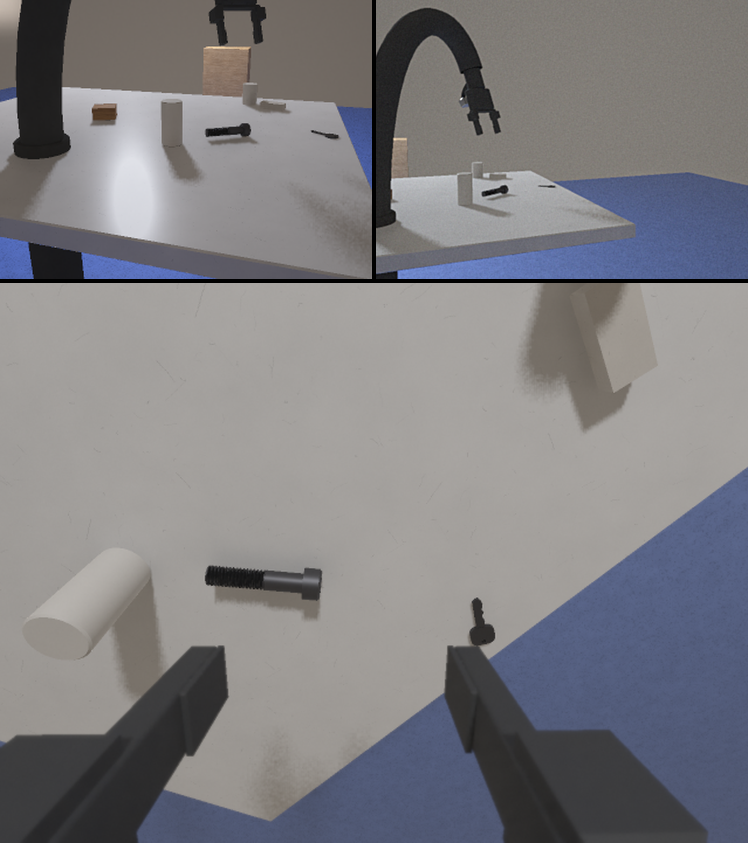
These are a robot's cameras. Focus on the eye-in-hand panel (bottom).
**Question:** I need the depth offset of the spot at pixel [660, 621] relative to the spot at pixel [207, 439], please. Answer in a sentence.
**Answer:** In this image, the spot at pixel [660, 621] is behind the spot at pixel [207, 439] by roughly 1.314 m.

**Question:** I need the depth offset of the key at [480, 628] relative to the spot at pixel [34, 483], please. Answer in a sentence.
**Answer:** In this image, the key at [480, 628] is behind the spot at pixel [34, 483] by roughly 0.085 m.

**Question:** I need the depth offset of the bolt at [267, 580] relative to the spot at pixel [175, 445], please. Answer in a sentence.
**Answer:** In this image, the bolt at [267, 580] is behind the spot at pixel [175, 445] by roughly 0.037 m.

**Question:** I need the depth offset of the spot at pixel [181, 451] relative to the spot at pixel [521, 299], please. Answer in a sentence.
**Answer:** In this image, the spot at pixel [181, 451] is behind the spot at pixel [521, 299] by roughly 0.036 m.

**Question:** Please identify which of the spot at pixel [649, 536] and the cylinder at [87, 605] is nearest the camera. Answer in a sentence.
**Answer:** When the spot at pixel [649, 536] and the cylinder at [87, 605] are compared by distance to the camera, the closer is the cylinder at [87, 605].

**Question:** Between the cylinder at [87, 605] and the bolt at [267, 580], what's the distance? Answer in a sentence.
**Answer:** The direct distance between the cylinder at [87, 605] and the bolt at [267, 580] works out to 0.109 m.

